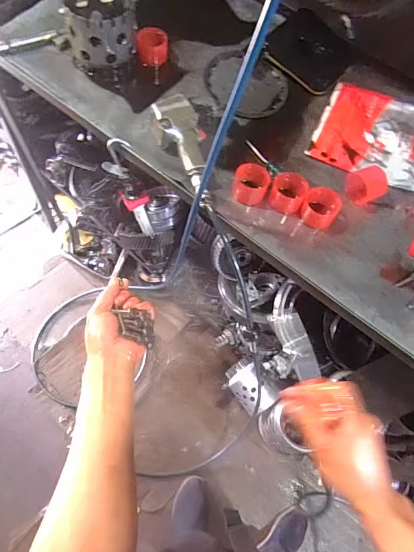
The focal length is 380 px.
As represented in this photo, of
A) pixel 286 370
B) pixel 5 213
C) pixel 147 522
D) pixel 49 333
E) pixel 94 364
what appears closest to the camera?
pixel 94 364

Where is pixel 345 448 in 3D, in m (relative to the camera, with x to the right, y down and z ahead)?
(0.148, 0.185, 0.408)

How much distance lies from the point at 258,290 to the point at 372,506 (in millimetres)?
635

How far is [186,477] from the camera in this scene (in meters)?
1.23

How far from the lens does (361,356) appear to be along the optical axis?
3.259 ft

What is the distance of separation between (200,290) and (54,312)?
0.60 meters

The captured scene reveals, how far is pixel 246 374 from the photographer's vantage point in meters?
1.25

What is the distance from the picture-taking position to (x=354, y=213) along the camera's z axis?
0.76 meters

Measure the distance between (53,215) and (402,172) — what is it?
122.0 cm

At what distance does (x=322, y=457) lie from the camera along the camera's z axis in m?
0.42

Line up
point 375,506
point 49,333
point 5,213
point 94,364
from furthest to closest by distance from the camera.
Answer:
point 5,213 → point 49,333 → point 94,364 → point 375,506

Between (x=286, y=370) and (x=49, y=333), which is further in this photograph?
(x=49, y=333)

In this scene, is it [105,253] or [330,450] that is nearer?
[330,450]

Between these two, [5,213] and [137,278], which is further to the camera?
[5,213]

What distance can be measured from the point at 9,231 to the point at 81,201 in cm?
79.5

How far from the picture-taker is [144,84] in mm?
942

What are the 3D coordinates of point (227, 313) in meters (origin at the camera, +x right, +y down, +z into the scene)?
(0.060, 0.110, 1.126)

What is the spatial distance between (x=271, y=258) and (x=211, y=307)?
47.8 cm

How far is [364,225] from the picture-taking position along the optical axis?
75.0 centimetres

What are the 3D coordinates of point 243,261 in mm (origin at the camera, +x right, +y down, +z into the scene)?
(95, -38, 990)

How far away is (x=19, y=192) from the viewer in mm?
1720

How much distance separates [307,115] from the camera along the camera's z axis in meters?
0.87

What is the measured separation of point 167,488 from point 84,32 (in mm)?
1267
